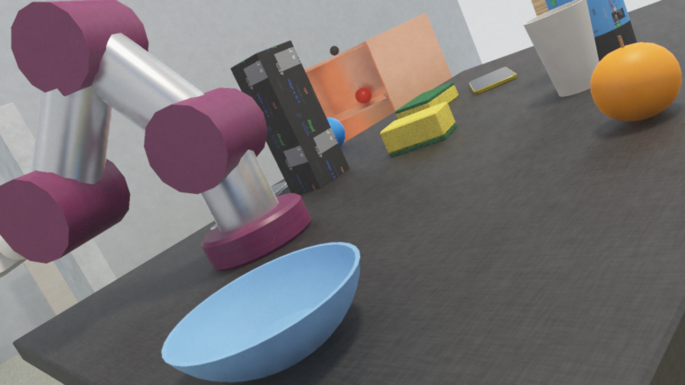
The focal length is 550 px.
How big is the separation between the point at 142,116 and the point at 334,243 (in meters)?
0.301

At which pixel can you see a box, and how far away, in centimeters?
[292,118], 77.0 centimeters

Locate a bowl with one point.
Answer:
[266, 314]

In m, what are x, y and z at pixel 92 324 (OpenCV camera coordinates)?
(-0.283, 0.149, 0.628)

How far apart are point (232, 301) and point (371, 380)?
6.14 inches

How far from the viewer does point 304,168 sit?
0.788m

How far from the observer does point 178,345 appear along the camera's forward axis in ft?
1.146

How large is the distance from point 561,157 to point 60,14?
48.8 centimetres

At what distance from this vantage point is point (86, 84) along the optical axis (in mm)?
572

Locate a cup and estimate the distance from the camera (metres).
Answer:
(566, 46), 0.628 metres

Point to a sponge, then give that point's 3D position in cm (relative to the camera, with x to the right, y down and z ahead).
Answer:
(419,130), at (10.2, -8.3, 73.6)

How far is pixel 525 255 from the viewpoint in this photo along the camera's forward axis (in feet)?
1.070

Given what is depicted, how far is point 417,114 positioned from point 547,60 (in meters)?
0.182

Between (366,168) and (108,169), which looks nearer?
(108,169)

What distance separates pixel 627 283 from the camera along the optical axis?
25.6cm

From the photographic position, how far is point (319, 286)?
1.275 feet

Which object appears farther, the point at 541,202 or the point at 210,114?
the point at 210,114

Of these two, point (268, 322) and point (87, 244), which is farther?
point (87, 244)

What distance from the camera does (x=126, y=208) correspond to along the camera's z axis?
0.653 meters

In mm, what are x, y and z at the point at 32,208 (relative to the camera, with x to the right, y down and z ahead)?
(-315, 17, 564)

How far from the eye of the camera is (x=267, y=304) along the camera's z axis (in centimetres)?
39.9
